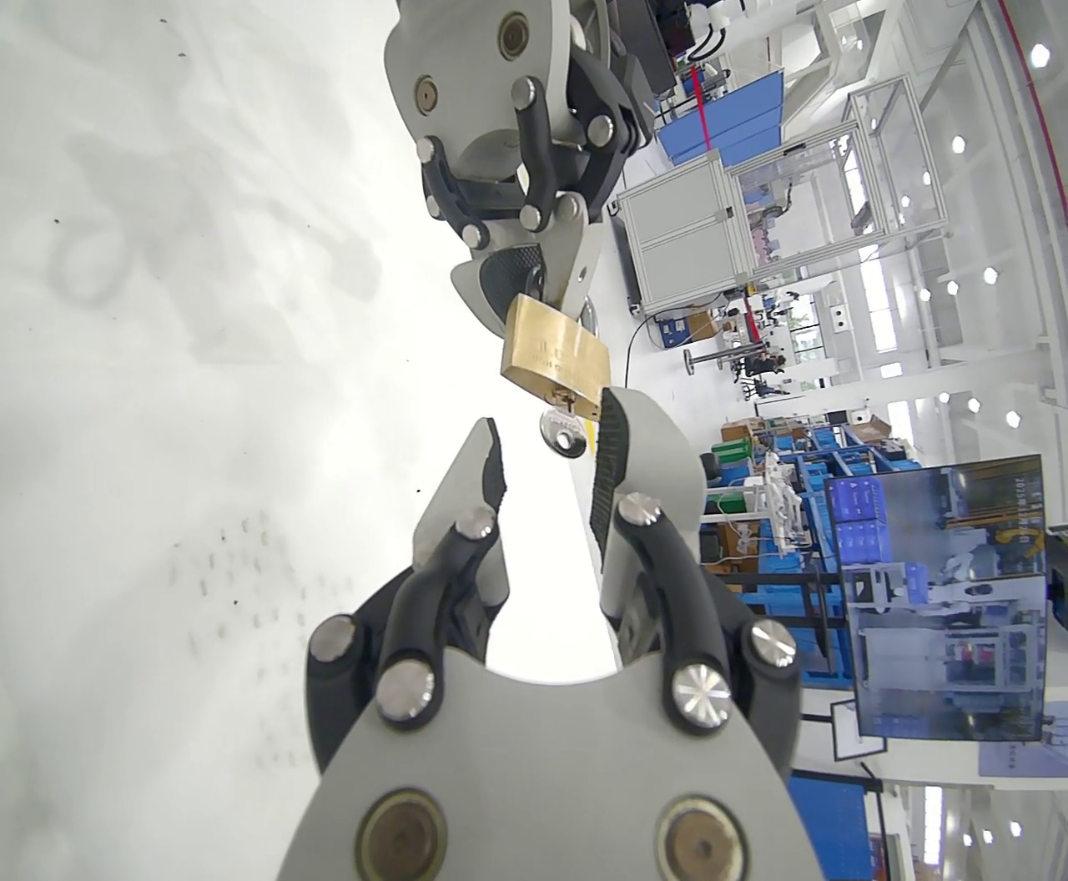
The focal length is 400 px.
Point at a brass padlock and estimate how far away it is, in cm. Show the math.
Location: (554, 359)
Endpoints: (539, 396), (572, 321)
Apparent size = √((572 - 539)² + (396 - 321)²) = 82 px
Actual size ≈ 3.1 cm
Depth = focal length · actual size / apparent size = 400 · 3.1 / 82 = 15.1 cm
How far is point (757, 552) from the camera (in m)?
2.724
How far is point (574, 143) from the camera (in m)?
0.126
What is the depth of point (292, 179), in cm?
27.5
